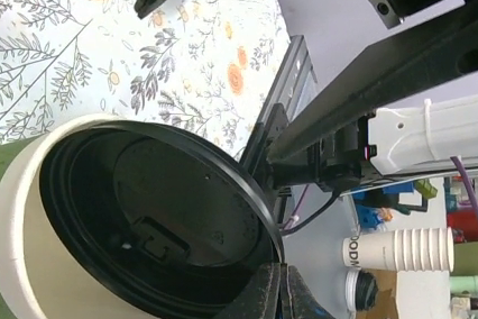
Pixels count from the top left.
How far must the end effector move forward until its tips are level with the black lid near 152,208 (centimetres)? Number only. 2.6
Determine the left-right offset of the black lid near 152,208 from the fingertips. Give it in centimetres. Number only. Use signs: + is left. 4.8
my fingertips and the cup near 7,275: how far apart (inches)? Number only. 3.2
